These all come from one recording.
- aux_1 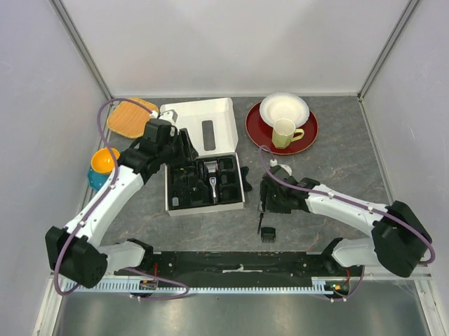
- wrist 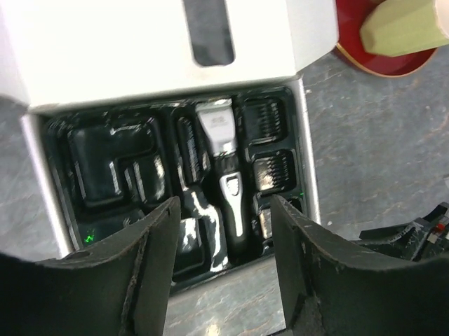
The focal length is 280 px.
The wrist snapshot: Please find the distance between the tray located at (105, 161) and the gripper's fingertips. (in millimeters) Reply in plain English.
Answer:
About 160 millimetres straight-line.
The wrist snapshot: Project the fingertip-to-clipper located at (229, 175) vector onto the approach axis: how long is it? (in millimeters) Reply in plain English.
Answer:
About 105 millimetres along the axis.
